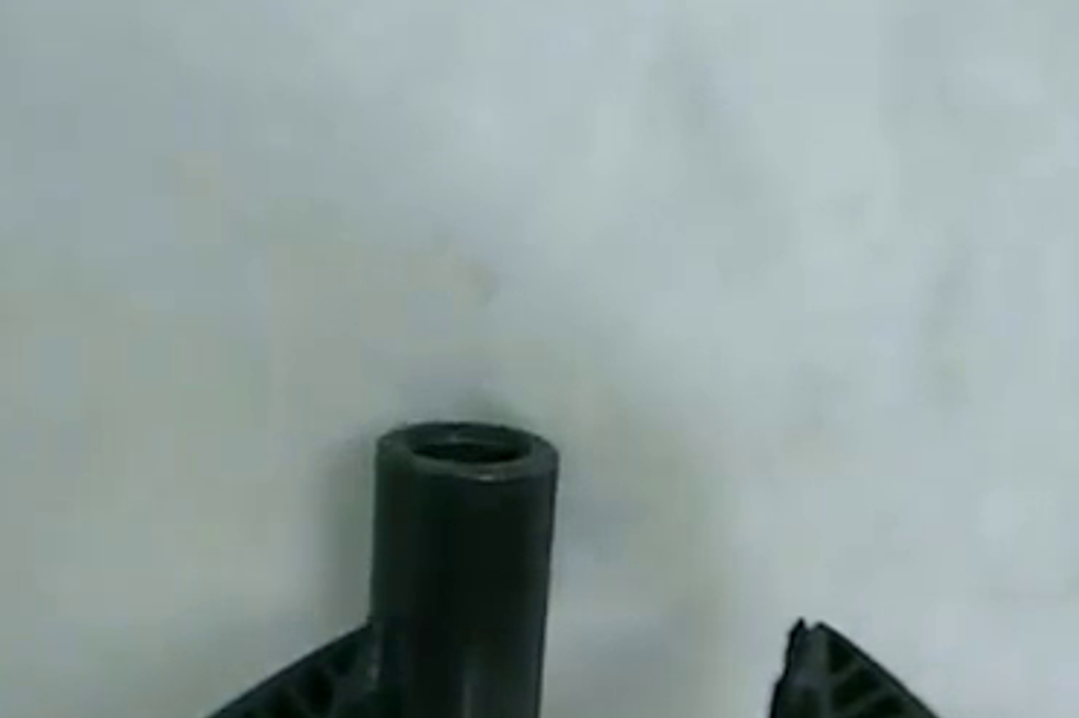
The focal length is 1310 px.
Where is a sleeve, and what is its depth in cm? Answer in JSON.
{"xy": [472, 608], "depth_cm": 12.6}
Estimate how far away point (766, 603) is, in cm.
14.4
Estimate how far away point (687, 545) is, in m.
0.144
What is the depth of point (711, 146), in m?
0.132
